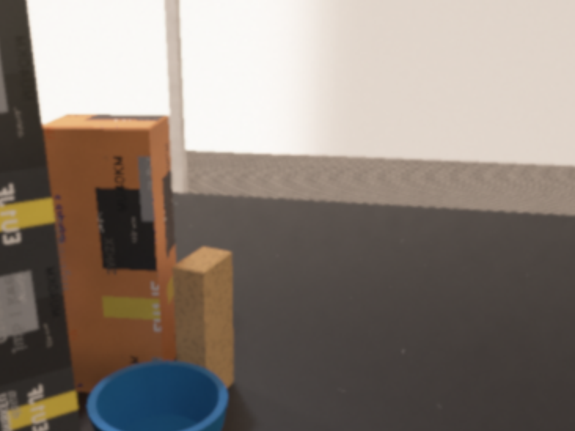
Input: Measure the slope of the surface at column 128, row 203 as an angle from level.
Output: 90 degrees
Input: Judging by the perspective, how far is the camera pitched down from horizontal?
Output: 18 degrees
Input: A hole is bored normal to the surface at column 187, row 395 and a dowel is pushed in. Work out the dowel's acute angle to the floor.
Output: 17 degrees
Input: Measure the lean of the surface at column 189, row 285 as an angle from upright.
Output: 0 degrees
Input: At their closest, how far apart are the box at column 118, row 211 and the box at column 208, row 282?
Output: 0.8 centimeters
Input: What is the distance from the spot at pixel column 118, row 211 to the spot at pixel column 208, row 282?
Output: 5.2 centimeters
